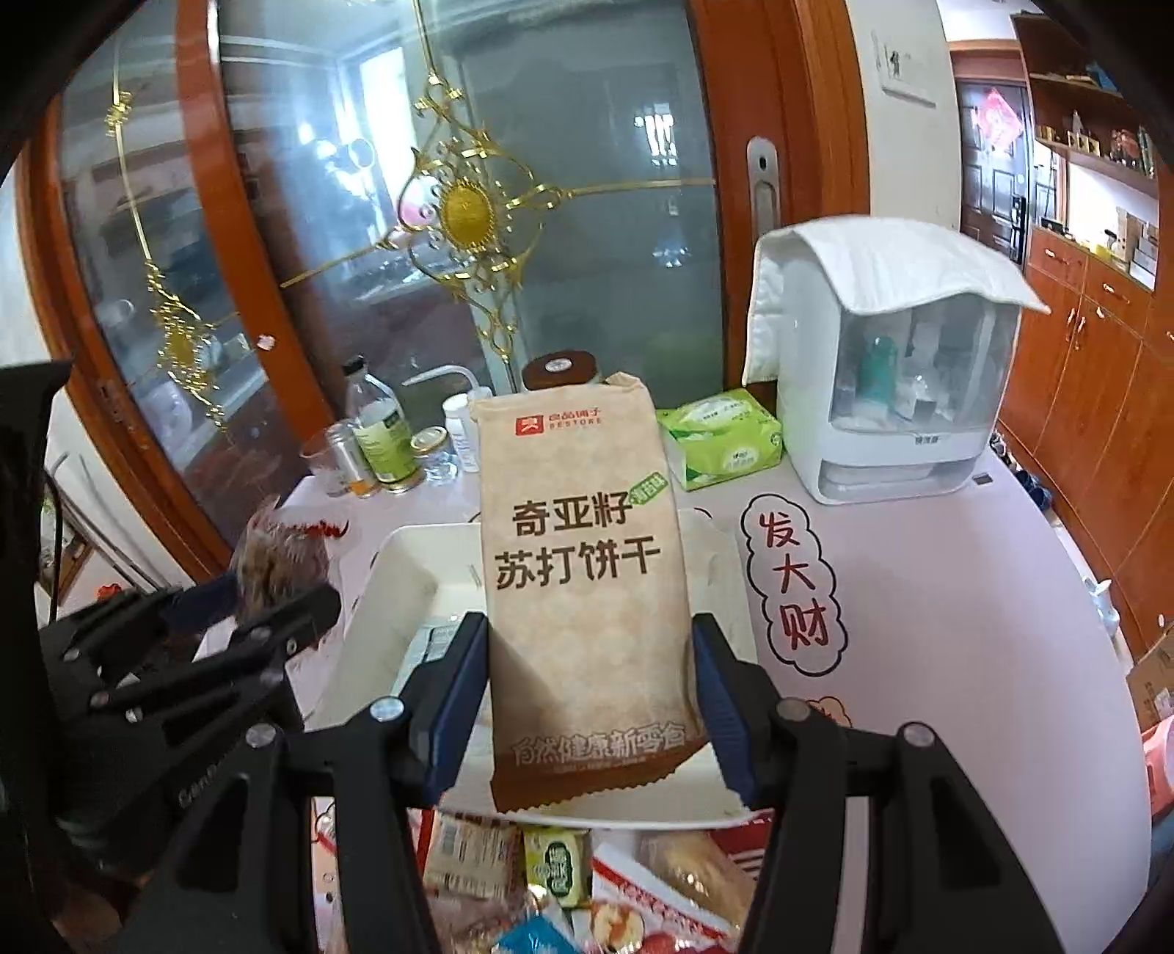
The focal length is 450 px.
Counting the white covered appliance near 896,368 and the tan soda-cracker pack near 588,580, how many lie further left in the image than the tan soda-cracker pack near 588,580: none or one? None
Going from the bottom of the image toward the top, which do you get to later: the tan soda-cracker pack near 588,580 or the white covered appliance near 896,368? The white covered appliance
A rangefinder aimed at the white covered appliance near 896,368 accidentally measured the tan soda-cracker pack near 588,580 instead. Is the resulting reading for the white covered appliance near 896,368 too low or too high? Too low
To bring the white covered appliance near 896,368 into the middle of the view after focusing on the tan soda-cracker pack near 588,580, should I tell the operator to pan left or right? Right
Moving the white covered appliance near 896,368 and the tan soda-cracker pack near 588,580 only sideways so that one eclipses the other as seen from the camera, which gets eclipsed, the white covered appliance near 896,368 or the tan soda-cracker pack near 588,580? The white covered appliance
